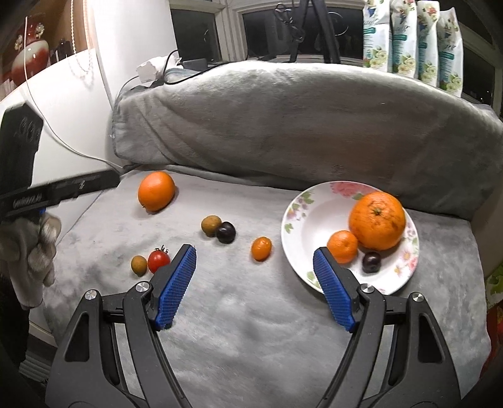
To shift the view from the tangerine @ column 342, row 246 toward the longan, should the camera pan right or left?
left

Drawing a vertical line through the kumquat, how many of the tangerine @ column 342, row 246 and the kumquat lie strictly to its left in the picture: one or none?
none

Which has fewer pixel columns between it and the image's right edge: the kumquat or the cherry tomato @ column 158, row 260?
the kumquat

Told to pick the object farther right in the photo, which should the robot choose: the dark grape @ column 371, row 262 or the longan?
the dark grape

